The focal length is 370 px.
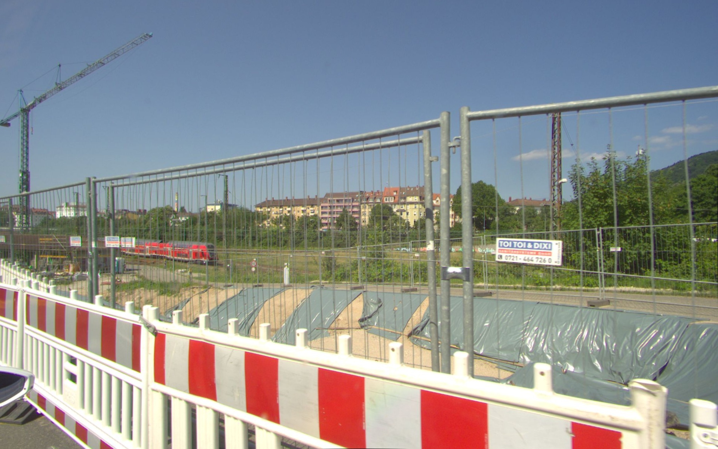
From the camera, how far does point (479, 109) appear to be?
55.2 inches

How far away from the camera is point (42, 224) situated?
160 inches

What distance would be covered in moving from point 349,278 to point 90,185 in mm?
22571

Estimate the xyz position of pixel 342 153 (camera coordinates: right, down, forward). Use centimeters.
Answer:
(-10, -43, 211)

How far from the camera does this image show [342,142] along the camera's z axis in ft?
6.28

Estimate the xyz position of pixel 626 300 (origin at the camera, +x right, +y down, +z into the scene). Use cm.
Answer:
(785, 195, 1078)

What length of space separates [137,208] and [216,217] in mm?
1073

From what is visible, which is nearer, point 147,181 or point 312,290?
point 147,181

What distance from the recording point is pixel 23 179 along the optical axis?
71834 millimetres

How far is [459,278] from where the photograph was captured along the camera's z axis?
19.3m

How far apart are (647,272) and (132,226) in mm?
16715

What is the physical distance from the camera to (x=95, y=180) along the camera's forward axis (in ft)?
10.9

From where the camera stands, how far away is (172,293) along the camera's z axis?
26.2 m

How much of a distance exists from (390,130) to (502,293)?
42.7 ft

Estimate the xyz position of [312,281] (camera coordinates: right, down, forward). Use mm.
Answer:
(-3633, 3653, 28109)

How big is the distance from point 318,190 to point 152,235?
1573mm

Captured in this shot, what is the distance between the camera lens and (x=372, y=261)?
24.8 meters

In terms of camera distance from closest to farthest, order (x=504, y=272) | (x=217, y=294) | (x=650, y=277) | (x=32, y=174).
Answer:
(x=650, y=277), (x=504, y=272), (x=217, y=294), (x=32, y=174)

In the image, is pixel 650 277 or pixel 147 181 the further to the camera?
pixel 650 277

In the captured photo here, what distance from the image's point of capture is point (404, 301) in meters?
13.5

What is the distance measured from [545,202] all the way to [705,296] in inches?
537

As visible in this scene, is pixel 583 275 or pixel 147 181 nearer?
pixel 147 181

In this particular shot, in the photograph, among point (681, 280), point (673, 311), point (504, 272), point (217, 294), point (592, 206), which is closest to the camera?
point (673, 311)
